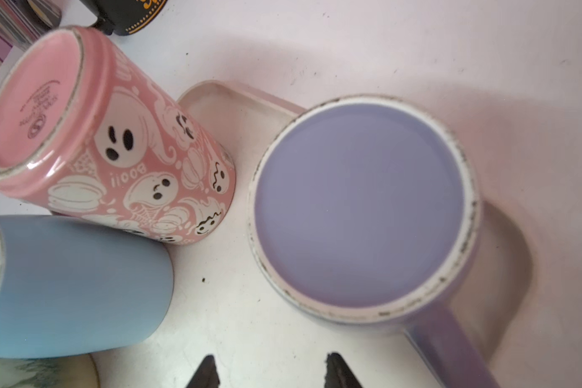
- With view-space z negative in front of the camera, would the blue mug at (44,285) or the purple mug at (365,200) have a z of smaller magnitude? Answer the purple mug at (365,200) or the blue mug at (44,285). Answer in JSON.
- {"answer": "the purple mug"}
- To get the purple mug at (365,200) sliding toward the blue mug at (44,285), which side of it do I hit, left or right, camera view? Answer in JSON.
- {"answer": "right"}
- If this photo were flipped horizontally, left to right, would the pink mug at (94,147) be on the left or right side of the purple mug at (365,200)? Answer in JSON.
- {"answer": "right"}
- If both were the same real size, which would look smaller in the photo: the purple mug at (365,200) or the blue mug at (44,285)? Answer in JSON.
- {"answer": "the blue mug"}
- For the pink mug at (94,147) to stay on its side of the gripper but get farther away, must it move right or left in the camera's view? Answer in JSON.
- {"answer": "left"}
